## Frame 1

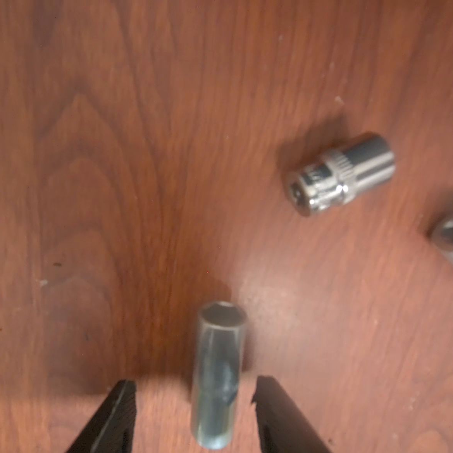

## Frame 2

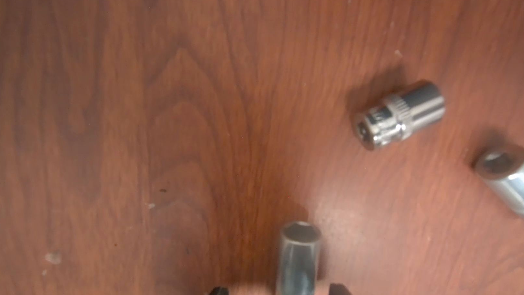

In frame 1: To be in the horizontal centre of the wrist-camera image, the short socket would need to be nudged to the left.
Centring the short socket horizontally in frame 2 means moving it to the left.
